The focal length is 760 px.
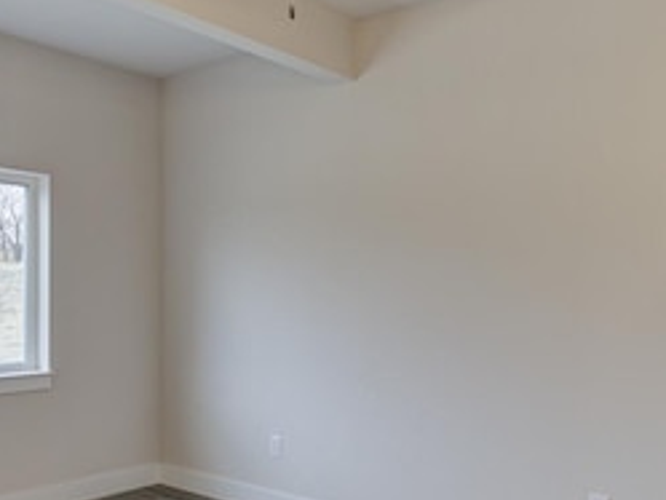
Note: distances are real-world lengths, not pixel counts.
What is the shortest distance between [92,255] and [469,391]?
2.38 meters

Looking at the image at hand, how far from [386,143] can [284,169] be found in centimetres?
65

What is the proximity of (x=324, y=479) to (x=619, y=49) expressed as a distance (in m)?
2.51

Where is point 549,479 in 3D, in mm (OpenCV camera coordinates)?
(925, 1036, 3547)

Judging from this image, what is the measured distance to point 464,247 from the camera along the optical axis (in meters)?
3.83

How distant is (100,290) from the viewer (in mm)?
4612

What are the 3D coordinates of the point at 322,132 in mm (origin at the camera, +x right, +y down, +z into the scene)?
(-95, -637, 4303)

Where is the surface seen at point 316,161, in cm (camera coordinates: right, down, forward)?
(-12, -48, 431)

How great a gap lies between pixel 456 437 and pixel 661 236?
1.26 meters

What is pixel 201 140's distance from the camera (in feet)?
15.8

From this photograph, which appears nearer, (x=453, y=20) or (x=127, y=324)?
(x=453, y=20)

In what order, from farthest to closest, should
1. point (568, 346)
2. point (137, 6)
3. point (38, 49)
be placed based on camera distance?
1. point (38, 49)
2. point (568, 346)
3. point (137, 6)

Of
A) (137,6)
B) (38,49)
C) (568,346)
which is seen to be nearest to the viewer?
(137,6)

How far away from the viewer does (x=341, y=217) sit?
13.8 ft

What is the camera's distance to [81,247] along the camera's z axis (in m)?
4.50

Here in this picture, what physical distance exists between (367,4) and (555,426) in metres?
2.21

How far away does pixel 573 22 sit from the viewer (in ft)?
11.8

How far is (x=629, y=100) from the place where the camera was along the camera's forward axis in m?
3.46

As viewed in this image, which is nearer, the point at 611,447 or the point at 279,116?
the point at 611,447

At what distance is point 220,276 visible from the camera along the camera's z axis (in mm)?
4695

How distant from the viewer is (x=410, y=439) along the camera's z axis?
12.8 feet

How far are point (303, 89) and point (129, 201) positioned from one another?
1.36 m

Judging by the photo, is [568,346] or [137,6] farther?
[568,346]
